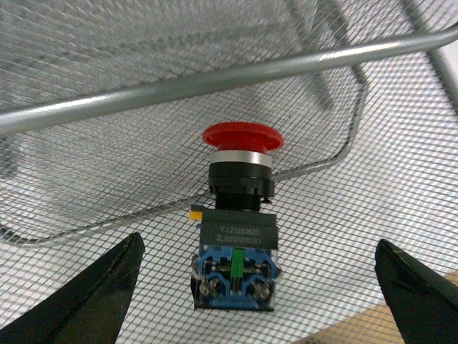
[request] How far forward until the jaws are level with the button at <237, 216>?
[reply] 0.5 inches.
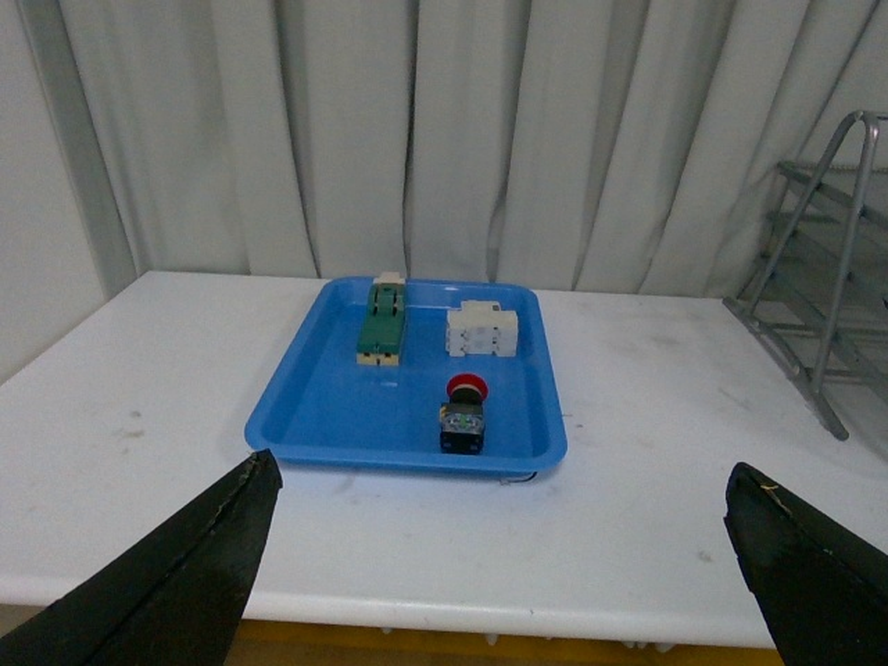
[request] How far forward until the jaws are level with the button at <465, 414>?
[reply] 11.7 inches.
